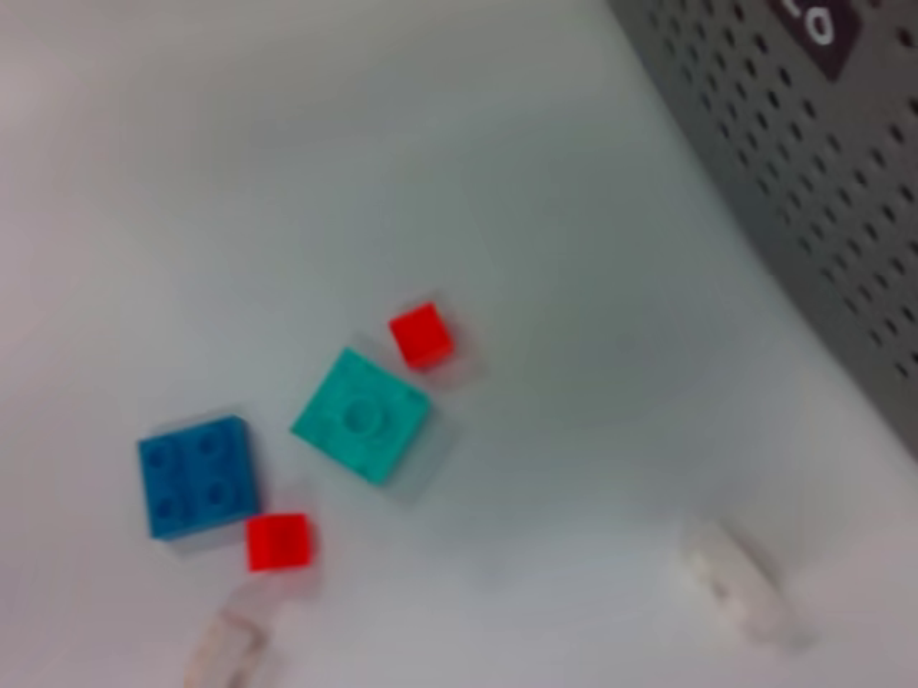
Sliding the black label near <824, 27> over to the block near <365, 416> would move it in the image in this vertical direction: down.
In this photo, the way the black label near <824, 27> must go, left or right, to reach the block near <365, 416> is left.
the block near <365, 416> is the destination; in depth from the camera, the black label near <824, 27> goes farther
